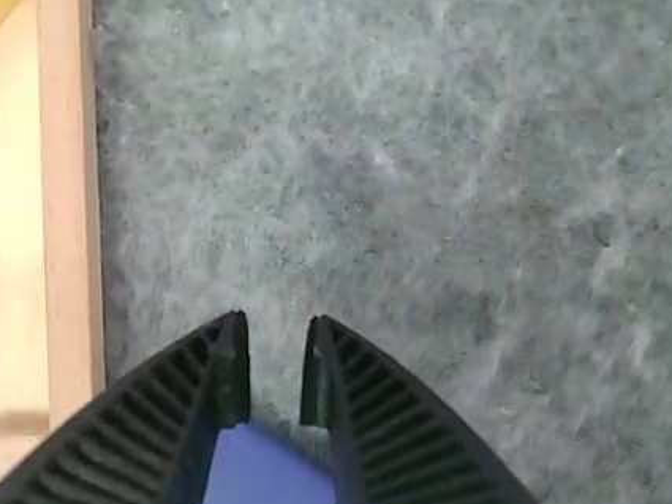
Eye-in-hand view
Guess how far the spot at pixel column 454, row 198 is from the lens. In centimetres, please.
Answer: 16.4 centimetres
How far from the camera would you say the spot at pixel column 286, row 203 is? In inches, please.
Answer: 6.5 inches
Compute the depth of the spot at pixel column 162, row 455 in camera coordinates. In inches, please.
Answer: 3.7 inches
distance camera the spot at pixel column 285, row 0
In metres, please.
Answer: 0.164 metres
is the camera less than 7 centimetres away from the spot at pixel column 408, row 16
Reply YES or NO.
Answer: NO
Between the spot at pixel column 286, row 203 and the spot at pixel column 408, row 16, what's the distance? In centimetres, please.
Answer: 5.1 centimetres
